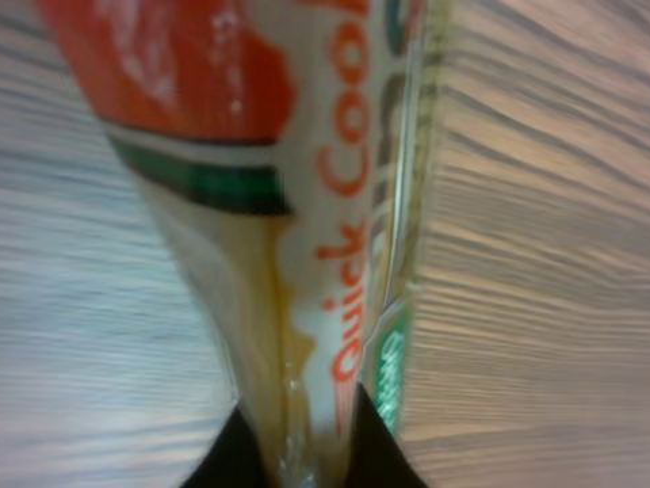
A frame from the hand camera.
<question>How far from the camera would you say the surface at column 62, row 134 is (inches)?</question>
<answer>Approximately 4.0 in.</answer>
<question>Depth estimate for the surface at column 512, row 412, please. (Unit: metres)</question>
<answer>Around 0.206 m.</answer>
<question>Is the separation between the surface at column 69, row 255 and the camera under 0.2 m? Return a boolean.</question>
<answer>True</answer>
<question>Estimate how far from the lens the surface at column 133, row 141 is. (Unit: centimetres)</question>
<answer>The depth is 10.3 cm.</answer>
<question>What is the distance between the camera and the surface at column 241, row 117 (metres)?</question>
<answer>Roughly 0.101 m from the viewpoint.</answer>
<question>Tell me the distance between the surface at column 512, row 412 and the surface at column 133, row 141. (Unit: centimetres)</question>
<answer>~19.7 cm</answer>
